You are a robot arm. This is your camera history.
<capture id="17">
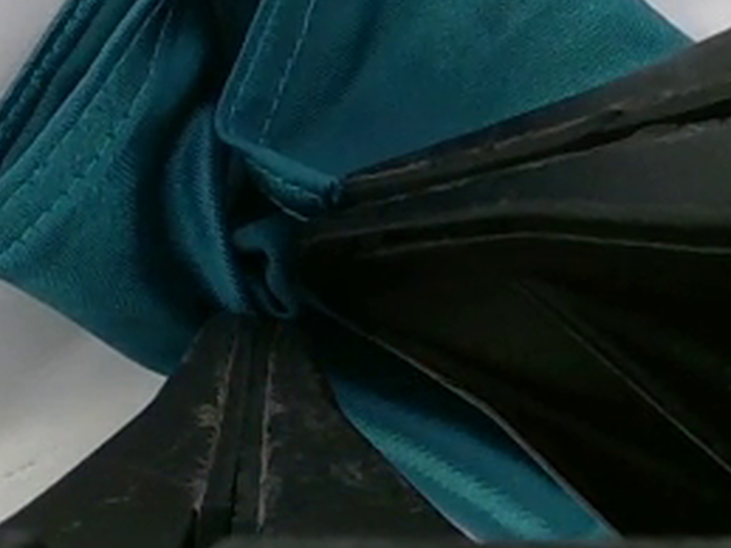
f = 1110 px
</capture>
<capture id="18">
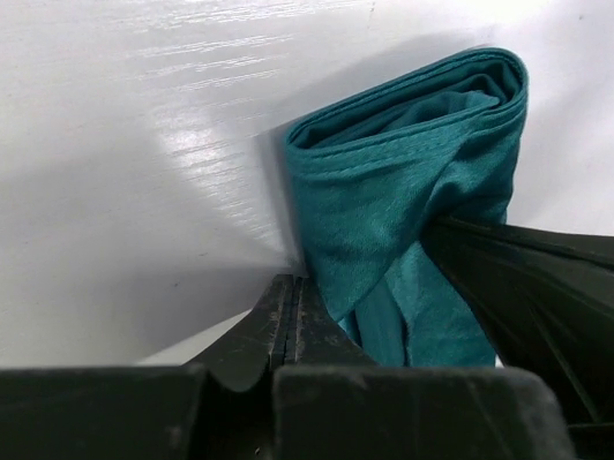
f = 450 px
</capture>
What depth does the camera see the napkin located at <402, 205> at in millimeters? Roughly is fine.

About 131 millimeters.

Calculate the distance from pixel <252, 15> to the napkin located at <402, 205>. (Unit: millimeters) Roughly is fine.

About 64 millimeters.

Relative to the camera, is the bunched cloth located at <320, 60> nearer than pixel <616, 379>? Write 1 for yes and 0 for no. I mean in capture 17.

0

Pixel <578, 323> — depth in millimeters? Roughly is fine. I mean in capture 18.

About 127 millimeters.

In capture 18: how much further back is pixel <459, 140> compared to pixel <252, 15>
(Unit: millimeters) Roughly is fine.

About 22 millimeters.

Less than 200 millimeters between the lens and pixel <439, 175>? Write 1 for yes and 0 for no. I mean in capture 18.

1

